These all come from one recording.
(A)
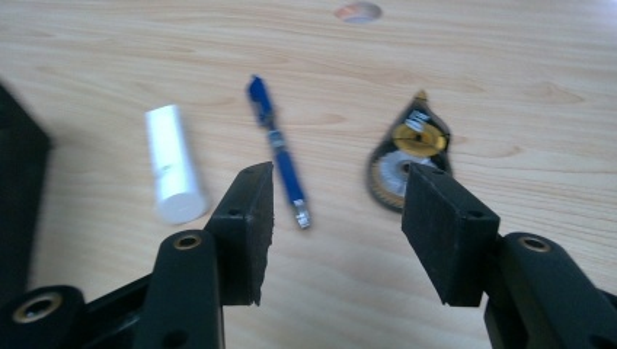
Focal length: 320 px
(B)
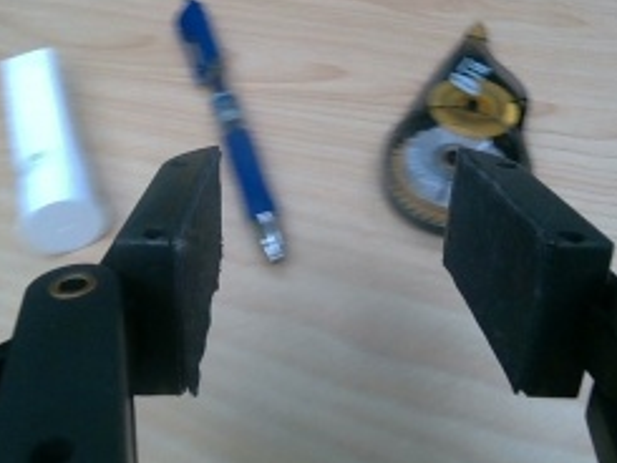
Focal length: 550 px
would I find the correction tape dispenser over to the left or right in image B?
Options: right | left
right

